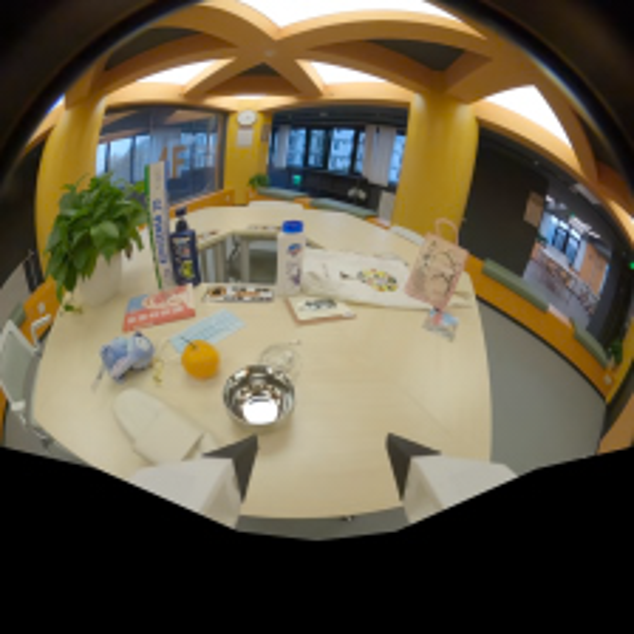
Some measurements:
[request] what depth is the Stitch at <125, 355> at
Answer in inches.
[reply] Approximately 14.2 in.
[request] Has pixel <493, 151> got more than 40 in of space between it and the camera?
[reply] Yes.
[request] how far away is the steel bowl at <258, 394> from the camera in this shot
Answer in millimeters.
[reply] Approximately 388 mm.
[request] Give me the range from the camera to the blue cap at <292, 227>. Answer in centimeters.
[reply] Approximately 57.4 cm.
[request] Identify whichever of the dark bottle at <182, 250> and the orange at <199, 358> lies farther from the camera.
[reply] The dark bottle.
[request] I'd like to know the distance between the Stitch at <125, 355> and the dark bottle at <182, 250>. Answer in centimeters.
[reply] Approximately 34.2 cm.
